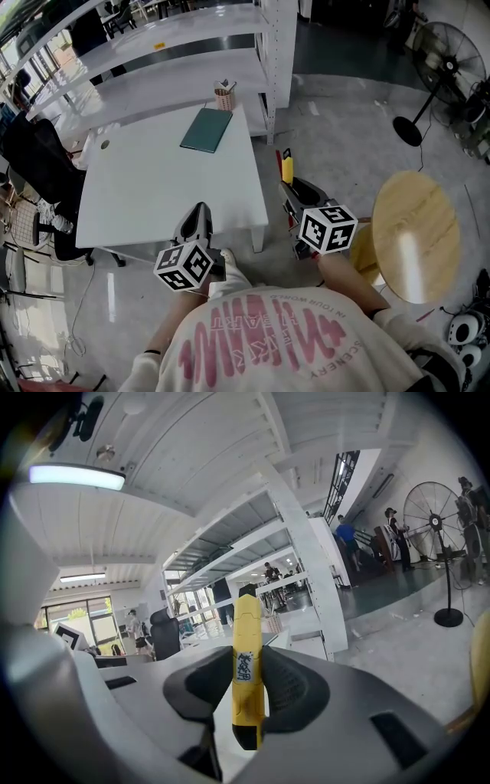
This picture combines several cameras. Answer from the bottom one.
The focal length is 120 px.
Question: I'm checking: the yellow utility knife at (x=248, y=651) further than 0.04 m from the camera?
A: No
B: Yes
Answer: B

Question: If I'm looking through this camera, how far away is the spot at pixel (x=188, y=621)?
A: 2.52 m
B: 4.61 m
Answer: B

Question: From this vantage point, how far off is the spot at pixel (x=319, y=580)?
A: 2.49 m
B: 5.12 m
C: 1.21 m
D: 0.59 m
Answer: C

